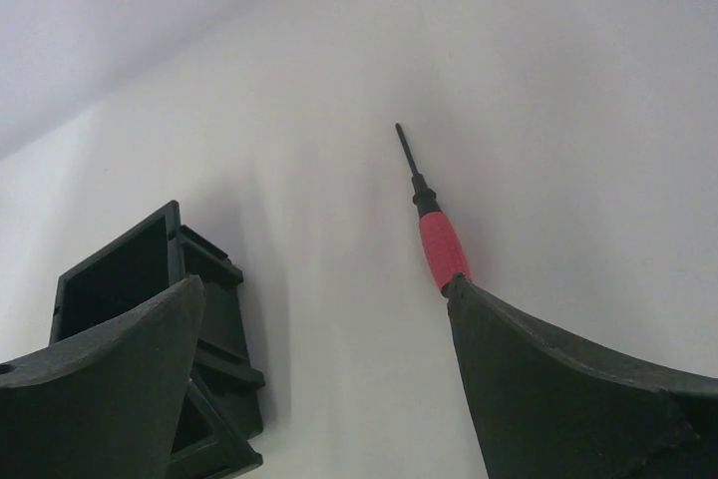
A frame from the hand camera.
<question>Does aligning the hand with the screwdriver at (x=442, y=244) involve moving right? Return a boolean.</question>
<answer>true</answer>
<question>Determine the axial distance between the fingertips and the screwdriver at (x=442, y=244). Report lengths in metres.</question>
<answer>About 0.070 m.</answer>
